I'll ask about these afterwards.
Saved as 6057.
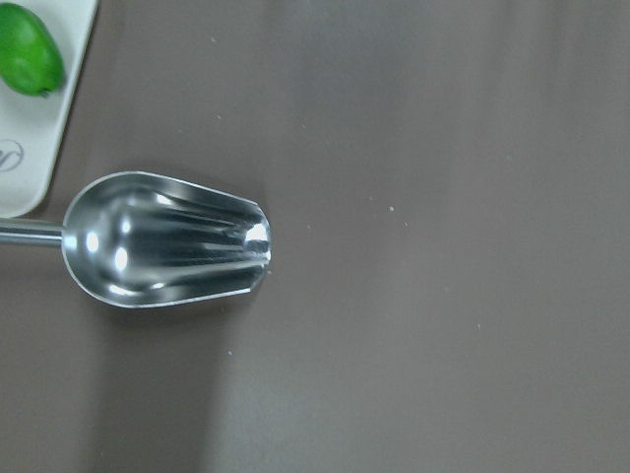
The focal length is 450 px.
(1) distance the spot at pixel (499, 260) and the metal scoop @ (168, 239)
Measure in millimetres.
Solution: 273
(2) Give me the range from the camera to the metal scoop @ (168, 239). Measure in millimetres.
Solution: 354
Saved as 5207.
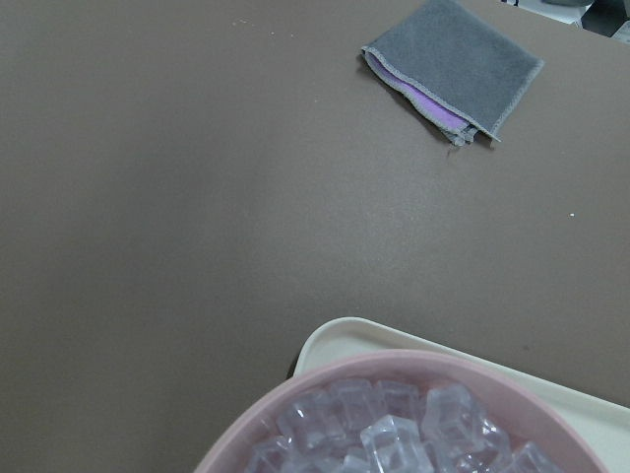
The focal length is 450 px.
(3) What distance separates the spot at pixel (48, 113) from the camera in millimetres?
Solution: 333
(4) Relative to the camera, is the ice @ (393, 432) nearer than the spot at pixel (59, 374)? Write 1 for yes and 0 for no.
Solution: 1
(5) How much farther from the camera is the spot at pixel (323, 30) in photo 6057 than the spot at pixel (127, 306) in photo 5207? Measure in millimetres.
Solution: 96
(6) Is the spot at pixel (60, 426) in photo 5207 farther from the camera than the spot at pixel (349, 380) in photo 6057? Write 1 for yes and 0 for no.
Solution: 0
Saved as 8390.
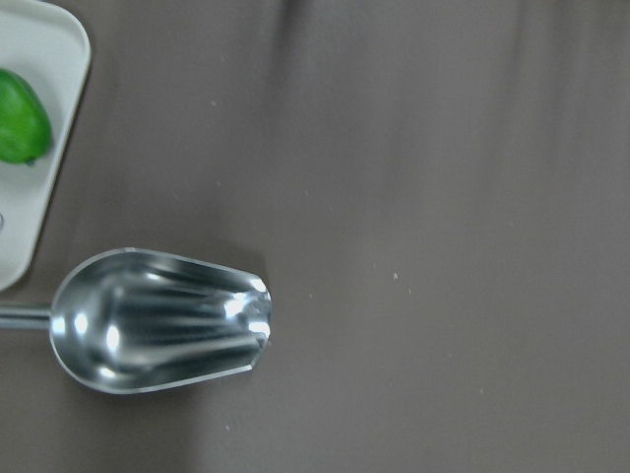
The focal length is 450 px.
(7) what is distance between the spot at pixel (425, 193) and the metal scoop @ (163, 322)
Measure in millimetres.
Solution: 229
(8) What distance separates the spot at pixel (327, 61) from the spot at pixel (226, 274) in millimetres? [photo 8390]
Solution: 190
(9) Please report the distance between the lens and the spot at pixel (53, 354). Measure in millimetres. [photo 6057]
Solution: 363
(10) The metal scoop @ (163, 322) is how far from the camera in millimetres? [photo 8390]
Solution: 331
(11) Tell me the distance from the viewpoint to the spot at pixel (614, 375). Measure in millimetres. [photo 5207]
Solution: 318
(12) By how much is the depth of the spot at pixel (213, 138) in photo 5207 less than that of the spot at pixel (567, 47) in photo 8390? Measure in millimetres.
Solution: 53
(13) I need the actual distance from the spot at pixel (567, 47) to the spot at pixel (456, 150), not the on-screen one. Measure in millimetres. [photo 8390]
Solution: 141
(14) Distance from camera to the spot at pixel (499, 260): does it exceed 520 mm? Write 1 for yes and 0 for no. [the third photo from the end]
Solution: 0
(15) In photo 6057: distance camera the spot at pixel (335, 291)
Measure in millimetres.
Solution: 378
